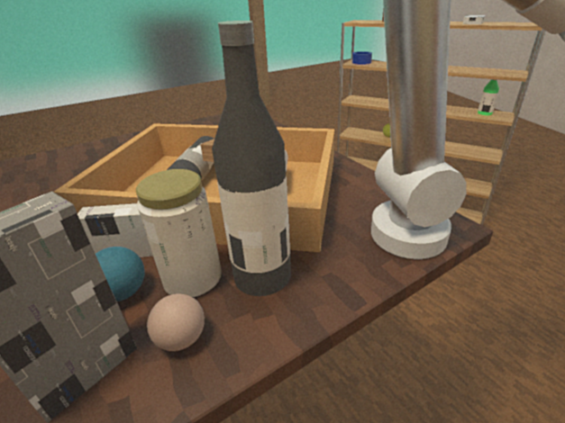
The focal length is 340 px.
**Question:** Need depth of the spot at pixel (243,203) from the camera. Give it in millimetres. Write numbers in words.
**Answer:** three hundred fifty-six millimetres

**Question:** Roughly how far is the ball located at (176,322) from the jar located at (179,230) in the actual scene? Give it in millimetres. Write numbers in words.
**Answer:** ninety-three millimetres

**Question:** What's the camera depth reading for the jar located at (179,230)? Give it in millimetres. Write numbers in words.
**Answer:** three hundred seventy-four millimetres

**Question:** The ball located at (176,322) — depth? Give it in millimetres. Write numbers in words.
**Answer:** three hundred forty-five millimetres

**Question:** What's the camera depth reading for the box located at (115,228)? Give it in millimetres. Write numbers in words.
**Answer:** four hundred seventy-six millimetres

**Question:** The spot at pixel (152,329) — depth? Give it in millimetres. Write numbers in words.
**Answer:** three hundred forty-nine millimetres

**Question:** Which is nearer to us in this shot, the spot at pixel (343,344) or the spot at pixel (227,29)?
**Answer:** the spot at pixel (227,29)

